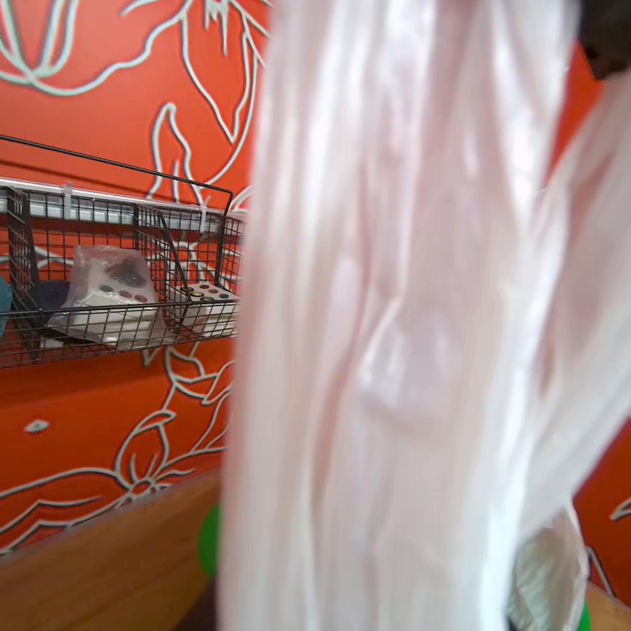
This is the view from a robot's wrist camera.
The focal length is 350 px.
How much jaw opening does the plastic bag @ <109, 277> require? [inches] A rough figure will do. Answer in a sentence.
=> To grasp the plastic bag @ <109, 277>, the gripper must open about 3 inches.
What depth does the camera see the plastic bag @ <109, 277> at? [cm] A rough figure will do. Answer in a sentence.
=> From the lens, the plastic bag @ <109, 277> is about 33 centimeters away.
